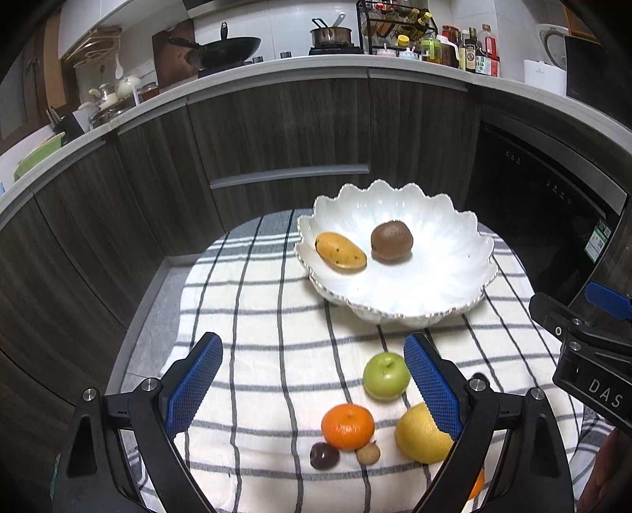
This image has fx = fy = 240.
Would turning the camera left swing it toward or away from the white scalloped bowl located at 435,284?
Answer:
Away from
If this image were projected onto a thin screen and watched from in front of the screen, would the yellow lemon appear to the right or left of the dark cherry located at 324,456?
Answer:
Right
